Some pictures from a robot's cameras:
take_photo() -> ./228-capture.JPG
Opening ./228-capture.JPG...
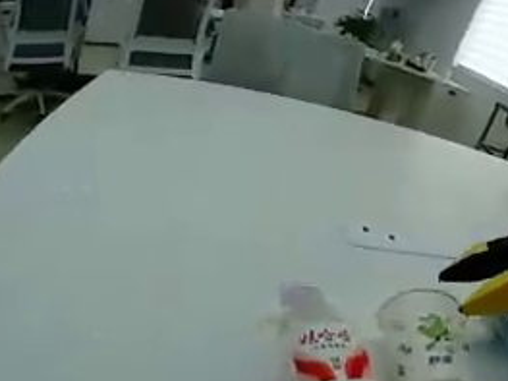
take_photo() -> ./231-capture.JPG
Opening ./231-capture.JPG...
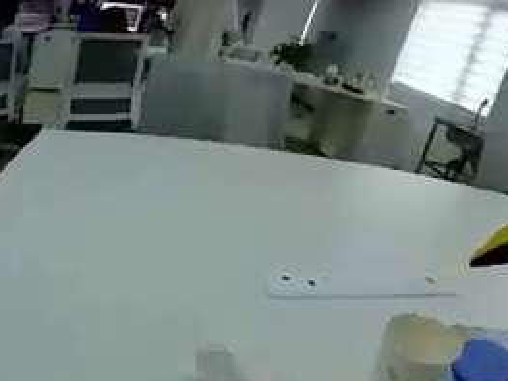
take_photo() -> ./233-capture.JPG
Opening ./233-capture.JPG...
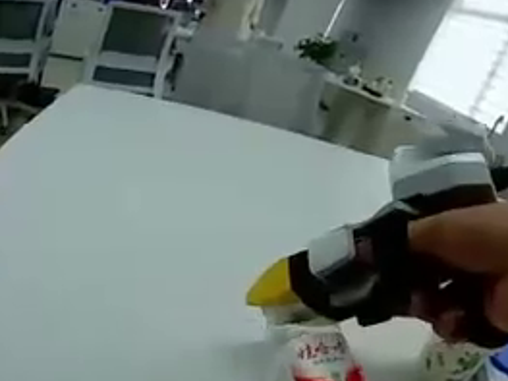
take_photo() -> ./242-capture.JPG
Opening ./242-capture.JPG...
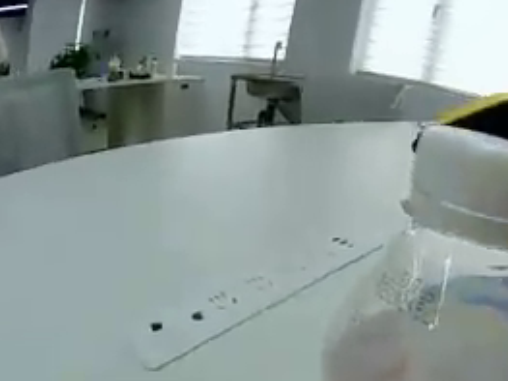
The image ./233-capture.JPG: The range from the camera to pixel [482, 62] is 349.8 centimetres.
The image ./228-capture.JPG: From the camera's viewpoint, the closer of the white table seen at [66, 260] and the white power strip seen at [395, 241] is the white table.
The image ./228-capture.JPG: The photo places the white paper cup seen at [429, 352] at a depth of 23.4 centimetres.
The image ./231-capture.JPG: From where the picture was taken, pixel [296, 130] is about 501.6 centimetres away.
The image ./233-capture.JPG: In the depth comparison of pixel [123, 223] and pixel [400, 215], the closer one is pixel [400, 215].
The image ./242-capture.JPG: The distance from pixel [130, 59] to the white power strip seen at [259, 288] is 559.0 centimetres.
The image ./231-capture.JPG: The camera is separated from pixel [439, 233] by 75.2 centimetres.
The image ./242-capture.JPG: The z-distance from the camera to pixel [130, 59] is 528.1 centimetres.
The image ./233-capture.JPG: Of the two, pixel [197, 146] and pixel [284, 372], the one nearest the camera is pixel [284, 372].
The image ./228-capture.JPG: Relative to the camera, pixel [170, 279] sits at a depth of 33.9 centimetres.
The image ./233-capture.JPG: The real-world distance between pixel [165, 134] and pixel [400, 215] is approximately 58.7 centimetres.
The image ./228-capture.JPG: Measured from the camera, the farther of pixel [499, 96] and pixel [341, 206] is pixel [499, 96].
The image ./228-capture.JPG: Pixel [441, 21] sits 466.2 centimetres from the camera.
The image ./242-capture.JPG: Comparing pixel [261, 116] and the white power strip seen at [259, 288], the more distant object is pixel [261, 116].
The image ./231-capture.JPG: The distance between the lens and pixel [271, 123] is 124.9 centimetres.
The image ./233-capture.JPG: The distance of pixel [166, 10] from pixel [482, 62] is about 304.3 centimetres.
